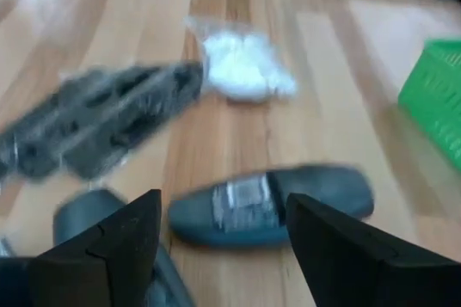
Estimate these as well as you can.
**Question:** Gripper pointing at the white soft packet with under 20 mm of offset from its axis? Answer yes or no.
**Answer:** No

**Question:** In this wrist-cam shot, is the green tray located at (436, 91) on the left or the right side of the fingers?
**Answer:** Right

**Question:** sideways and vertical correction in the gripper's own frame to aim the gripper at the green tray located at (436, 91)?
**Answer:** Right 185 mm, up 24 mm

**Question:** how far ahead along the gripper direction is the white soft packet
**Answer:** Roughly 149 mm

